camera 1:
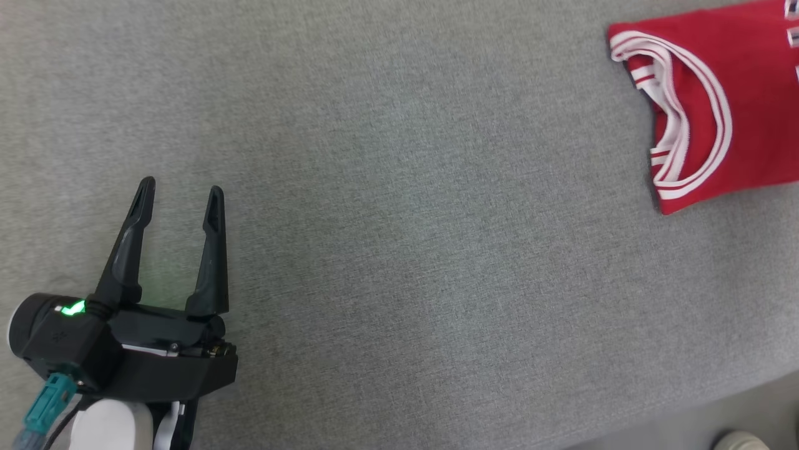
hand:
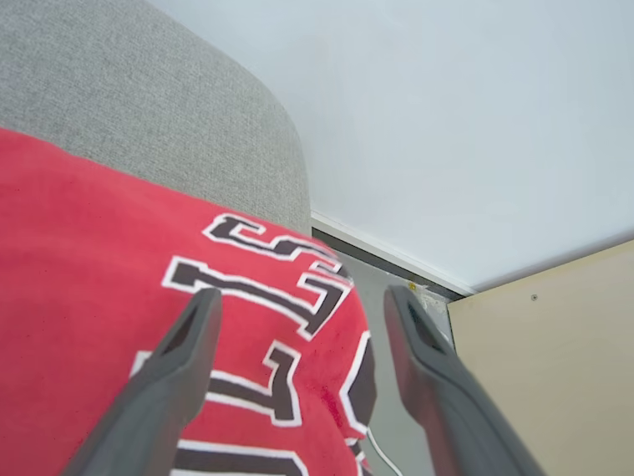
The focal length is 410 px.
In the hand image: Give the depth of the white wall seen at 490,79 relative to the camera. about 20.5 inches
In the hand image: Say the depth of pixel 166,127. about 9.8 inches
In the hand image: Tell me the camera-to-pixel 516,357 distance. about 32.9 inches
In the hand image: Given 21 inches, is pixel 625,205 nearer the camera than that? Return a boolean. false
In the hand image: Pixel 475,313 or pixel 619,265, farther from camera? pixel 475,313
